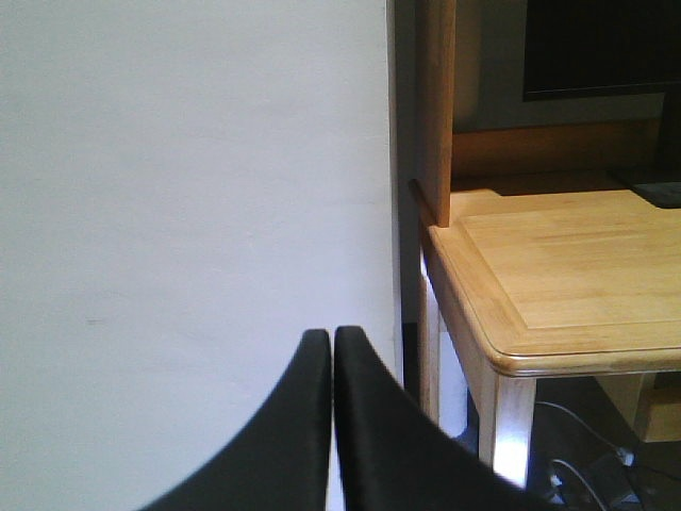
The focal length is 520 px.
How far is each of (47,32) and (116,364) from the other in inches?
19.58

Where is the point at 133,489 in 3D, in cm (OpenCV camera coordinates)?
(-35.0, 46.1, 95.3)

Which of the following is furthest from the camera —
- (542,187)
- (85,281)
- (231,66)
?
(542,187)

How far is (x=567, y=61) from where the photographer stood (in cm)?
72.6

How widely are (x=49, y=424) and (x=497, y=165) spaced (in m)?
0.89

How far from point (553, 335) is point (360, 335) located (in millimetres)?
425

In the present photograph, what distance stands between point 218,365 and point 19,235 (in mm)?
350

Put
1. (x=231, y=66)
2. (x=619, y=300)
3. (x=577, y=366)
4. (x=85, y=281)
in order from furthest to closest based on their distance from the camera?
(x=85, y=281) → (x=231, y=66) → (x=619, y=300) → (x=577, y=366)

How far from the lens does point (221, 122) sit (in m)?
0.70

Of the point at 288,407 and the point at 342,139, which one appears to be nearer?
the point at 288,407

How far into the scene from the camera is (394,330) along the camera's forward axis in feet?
2.69

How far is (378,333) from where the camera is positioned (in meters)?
0.82

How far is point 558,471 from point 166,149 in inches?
45.19

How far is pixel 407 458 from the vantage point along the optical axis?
69 millimetres

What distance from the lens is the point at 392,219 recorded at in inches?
29.16

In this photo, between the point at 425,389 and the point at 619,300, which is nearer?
the point at 619,300

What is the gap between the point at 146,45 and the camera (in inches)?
26.11

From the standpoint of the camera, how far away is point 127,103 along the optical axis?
0.69 m

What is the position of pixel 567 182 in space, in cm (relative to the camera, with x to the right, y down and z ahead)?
(39.1, -8.1, 87.2)

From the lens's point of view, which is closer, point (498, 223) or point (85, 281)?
point (498, 223)

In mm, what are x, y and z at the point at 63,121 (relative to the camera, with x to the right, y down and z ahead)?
(-350, -145, 700)

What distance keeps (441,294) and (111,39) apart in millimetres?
524

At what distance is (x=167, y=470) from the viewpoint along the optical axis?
934mm
